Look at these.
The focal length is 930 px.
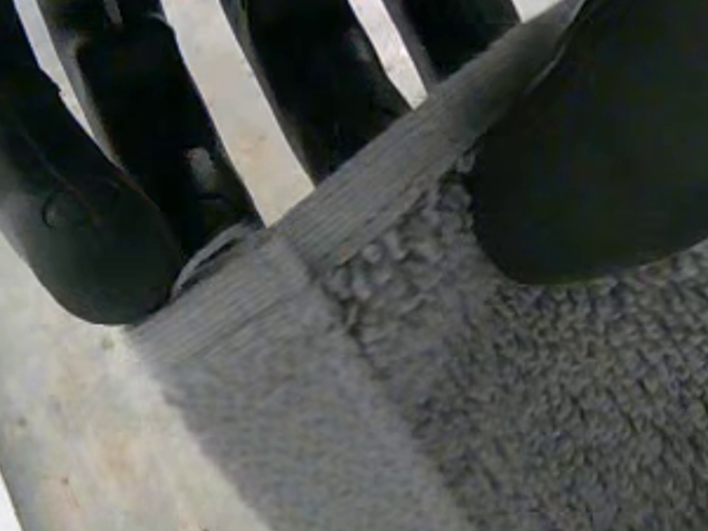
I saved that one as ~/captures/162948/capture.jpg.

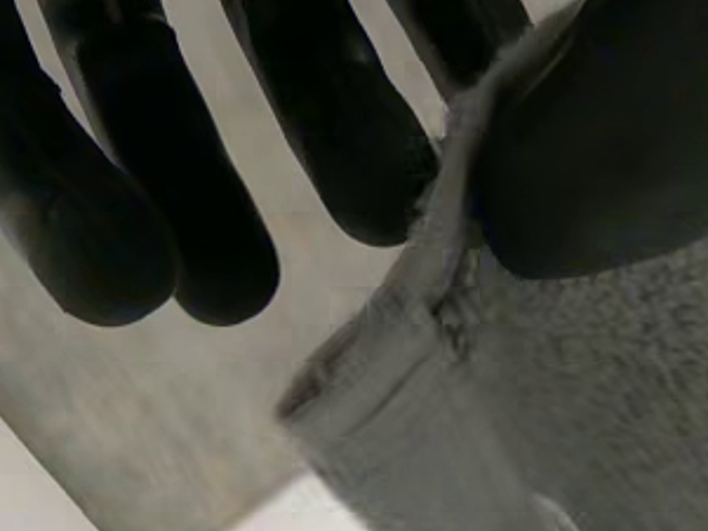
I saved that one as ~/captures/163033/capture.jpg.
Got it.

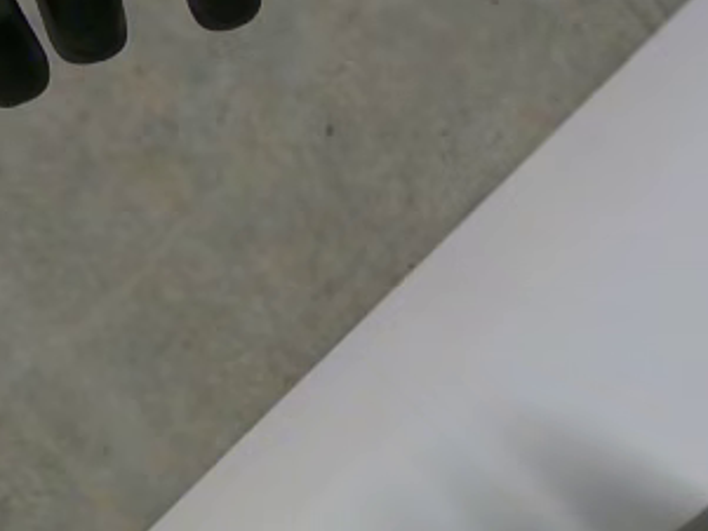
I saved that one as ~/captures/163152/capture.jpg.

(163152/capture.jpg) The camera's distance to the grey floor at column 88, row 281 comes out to 56 cm.
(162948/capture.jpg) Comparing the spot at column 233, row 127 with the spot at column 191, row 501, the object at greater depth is the spot at column 233, row 127.
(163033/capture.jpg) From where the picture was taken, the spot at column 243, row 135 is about 69 cm away.
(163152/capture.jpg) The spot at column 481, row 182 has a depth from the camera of 60 cm.
